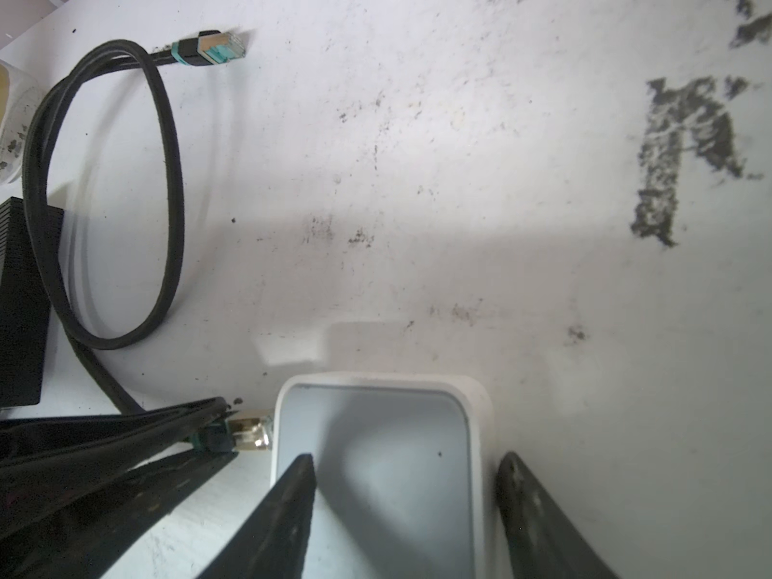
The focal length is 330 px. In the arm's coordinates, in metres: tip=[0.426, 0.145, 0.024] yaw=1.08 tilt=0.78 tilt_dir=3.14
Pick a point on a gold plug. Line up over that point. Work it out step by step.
Gold plug: pixel (251, 432)
Where the gripper would land: (405, 471)
Offset right in the picture ≈ -0.061 m
Offset up in the picture ≈ 0.006 m
Picture right, in the arm's axes = (cos(yaw), sin(yaw)) = (cos(1.08), sin(1.08)) = (0.471, 0.882)
Picture up, in the arm's axes = (-sin(yaw), cos(yaw)) = (-0.882, 0.471)
Move = offset right × picture right + offset up × picture up = -0.061 × (0.471, 0.882) + 0.006 × (-0.882, 0.471) = (-0.034, -0.051) m
Goal = tip + move = (0.426, 0.145) + (-0.034, -0.051) = (0.392, 0.094) m
Length of the move = √((-0.034)² + (-0.051)²) = 0.061 m
Already lined up (within 0.02 m)? 0.061 ≥ 0.02, so no
